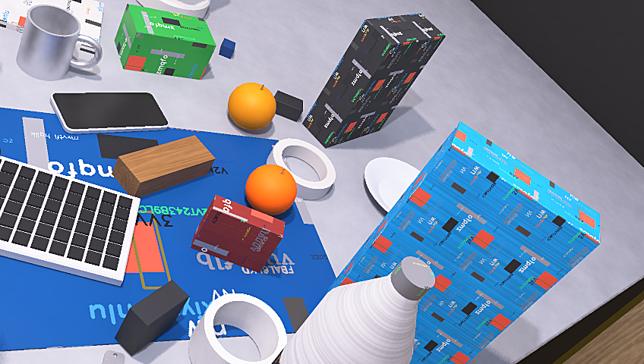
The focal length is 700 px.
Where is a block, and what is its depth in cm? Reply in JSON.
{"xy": [162, 166], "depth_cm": 88.7}
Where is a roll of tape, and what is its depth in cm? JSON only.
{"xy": [242, 318], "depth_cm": 79.6}
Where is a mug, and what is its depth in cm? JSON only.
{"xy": [52, 48], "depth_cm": 91.2}
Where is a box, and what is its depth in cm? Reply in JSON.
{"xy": [477, 244], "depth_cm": 74.6}
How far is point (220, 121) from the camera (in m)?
1.063
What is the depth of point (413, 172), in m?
1.188
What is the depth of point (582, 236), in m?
0.700
